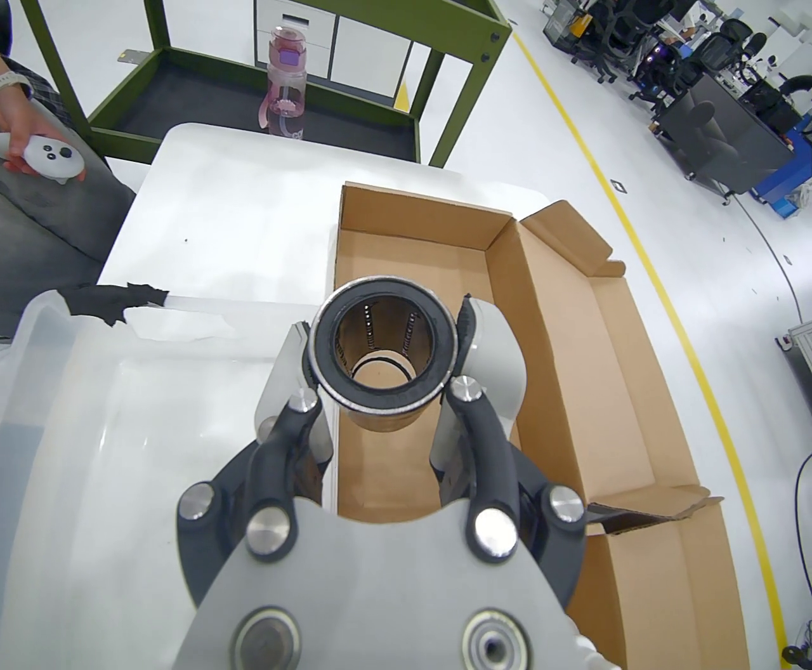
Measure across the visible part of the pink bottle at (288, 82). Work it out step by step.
Real span ≈ 7.3 cm
Edge pixels: (268, 81), (306, 83)
Apparent span = √((306 - 268)² + (83 - 81)²) = 38 px
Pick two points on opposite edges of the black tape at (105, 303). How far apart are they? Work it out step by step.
Real span ≈ 6.4 cm
Edge pixels: (67, 306), (163, 303)
Apparent span = √((163 - 67)² + (306 - 303)²) = 96 px
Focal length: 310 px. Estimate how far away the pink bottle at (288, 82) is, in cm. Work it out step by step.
Distance = focal length · real span / apparent span = 310 · 7.3 / 38 = 59.6 cm
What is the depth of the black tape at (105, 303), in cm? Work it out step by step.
Distance = focal length · real span / apparent span = 310 · 6.4 / 96 = 20.7 cm
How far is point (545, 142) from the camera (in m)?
1.933
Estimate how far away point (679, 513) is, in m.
0.219
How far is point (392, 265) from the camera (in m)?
0.374
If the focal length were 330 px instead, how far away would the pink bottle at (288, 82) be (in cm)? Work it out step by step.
Distance = focal length · real span / apparent span = 330 · 7.3 / 38 = 63.4 cm
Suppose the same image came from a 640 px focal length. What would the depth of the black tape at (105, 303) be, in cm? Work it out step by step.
Distance = focal length · real span / apparent span = 640 · 6.4 / 96 = 42.7 cm
